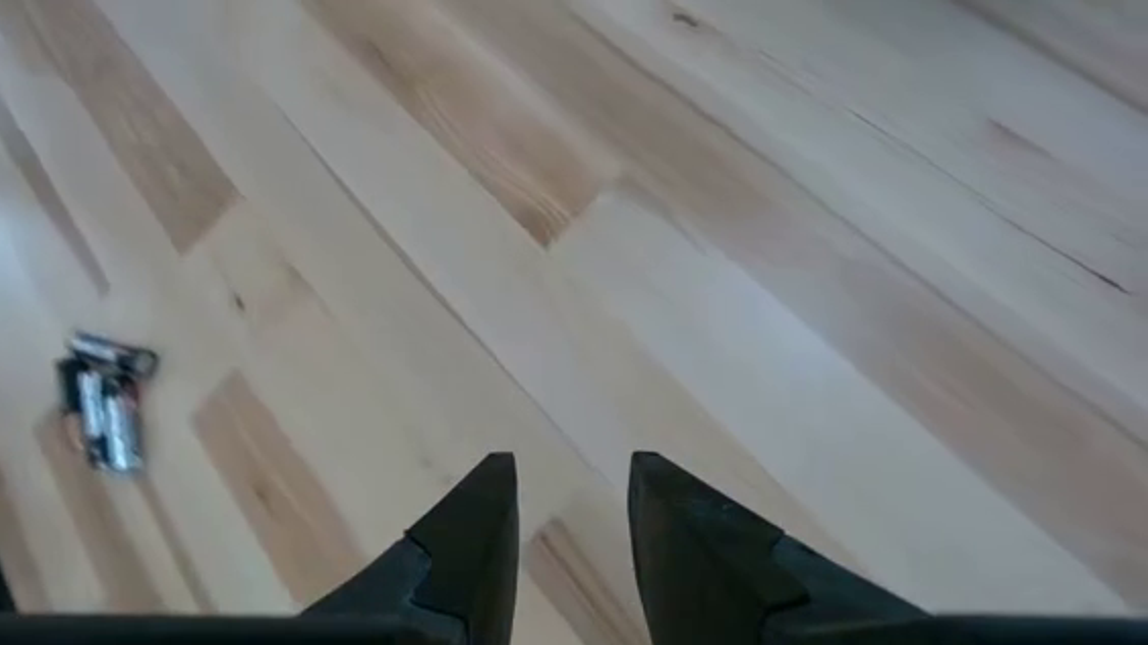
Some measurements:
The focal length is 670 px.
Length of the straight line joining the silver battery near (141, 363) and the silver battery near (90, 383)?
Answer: 1.1 inches
